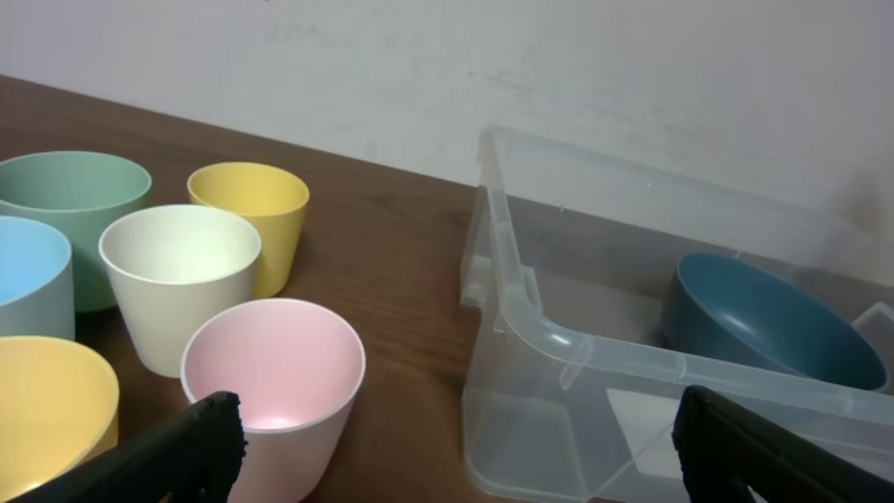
Moving the blue bowl @ column 741, row 319 so it sits at the pink cup: farther from the camera, or closer to the camera? closer
Name the horizontal direction in the image that the pink cup should be moved to align with the gripper. right
Horizontally in the frame, is the hand to the right or left of the blue bowl @ column 741, row 319? left
